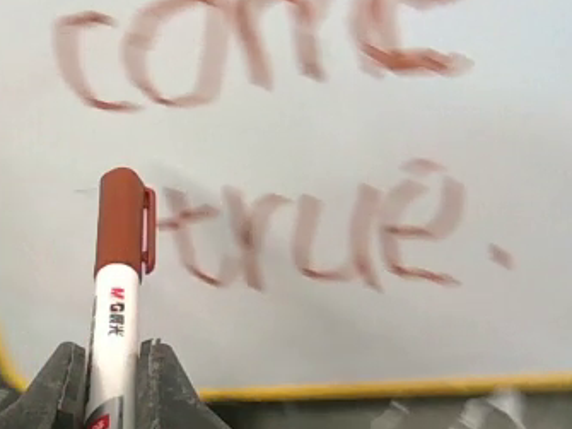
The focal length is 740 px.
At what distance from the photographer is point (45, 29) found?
23.3 cm

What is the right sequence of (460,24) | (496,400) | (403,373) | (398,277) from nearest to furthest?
(460,24), (398,277), (403,373), (496,400)

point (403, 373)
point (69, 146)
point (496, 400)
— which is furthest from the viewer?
point (496, 400)

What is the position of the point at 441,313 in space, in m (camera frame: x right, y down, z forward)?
(0.055, 0.037, 0.284)

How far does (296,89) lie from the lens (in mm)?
241

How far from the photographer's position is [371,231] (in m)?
0.267

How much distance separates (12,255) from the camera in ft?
0.917

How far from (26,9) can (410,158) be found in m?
0.132

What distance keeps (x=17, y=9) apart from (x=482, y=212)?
165 mm

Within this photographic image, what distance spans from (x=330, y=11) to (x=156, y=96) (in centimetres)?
6.1

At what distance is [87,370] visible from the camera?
12.2 cm

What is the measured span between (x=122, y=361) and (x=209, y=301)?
6.30 inches

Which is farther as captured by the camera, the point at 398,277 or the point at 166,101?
the point at 398,277

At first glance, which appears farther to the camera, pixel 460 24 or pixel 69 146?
pixel 69 146

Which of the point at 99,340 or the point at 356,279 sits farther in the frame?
the point at 356,279

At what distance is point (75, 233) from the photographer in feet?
0.896

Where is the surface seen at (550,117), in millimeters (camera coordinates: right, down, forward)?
(78, -29, 242)

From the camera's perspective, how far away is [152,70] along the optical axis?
23.9cm

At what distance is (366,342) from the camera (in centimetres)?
29.4

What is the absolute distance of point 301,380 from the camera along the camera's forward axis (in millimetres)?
307

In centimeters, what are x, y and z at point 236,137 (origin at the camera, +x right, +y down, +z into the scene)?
(-1.7, -2.5, 25.0)

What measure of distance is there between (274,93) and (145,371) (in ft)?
0.455

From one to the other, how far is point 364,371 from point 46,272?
133 mm
